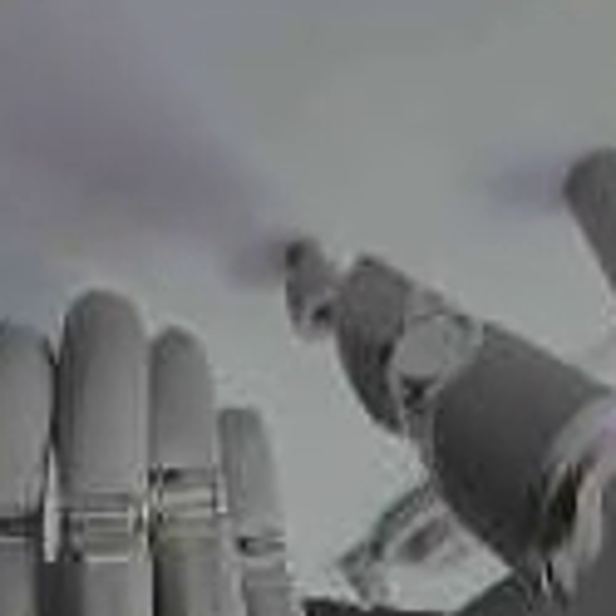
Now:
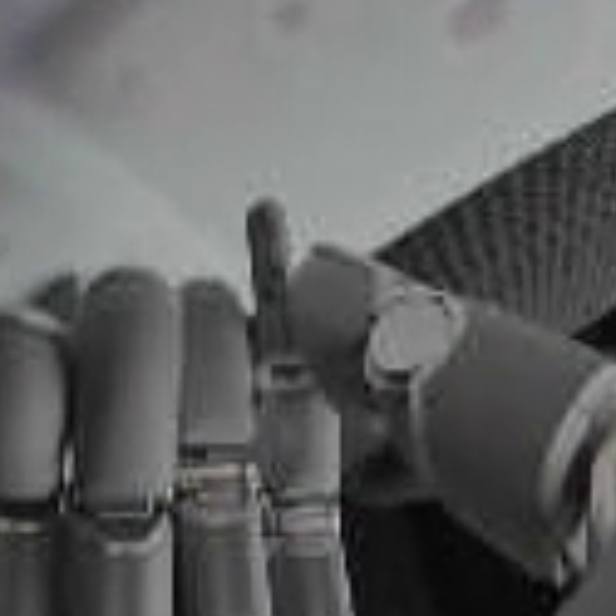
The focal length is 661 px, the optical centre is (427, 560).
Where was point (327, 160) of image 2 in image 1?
out of view
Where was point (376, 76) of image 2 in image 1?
out of view
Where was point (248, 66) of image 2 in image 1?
out of view
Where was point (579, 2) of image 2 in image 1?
out of view
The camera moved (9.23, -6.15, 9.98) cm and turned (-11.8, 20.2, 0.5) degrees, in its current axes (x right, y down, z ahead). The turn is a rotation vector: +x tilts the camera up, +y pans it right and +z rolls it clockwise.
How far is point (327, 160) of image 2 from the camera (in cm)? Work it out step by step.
Match in image 1: out of view, so can't triangulate
Estimated depth ≈ 16.8 cm
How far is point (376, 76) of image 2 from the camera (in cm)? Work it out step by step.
Match in image 1: out of view, so can't triangulate
Estimated depth ≈ 14.4 cm
